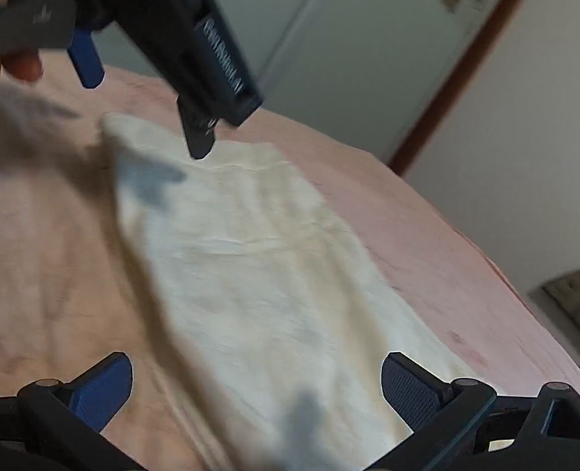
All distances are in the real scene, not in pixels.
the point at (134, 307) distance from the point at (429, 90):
1.7 m
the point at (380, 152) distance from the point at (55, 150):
1.5 m
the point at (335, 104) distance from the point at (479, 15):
0.8 m
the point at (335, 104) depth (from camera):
1.3 m
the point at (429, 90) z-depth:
1.6 m
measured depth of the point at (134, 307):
0.2 m
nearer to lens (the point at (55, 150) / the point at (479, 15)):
the point at (55, 150)
